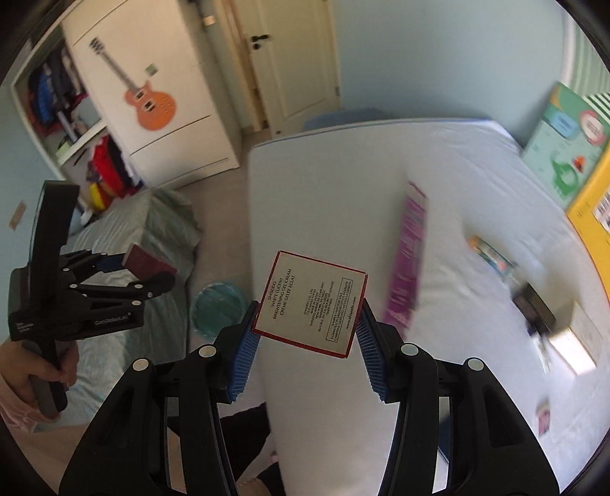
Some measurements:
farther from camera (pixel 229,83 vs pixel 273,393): pixel 229,83
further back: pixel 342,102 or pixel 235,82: pixel 342,102
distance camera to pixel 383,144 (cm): 40.8
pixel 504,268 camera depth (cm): 21.5
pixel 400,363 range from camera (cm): 7.0
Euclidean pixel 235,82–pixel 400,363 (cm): 222.4
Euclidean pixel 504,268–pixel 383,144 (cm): 31.5
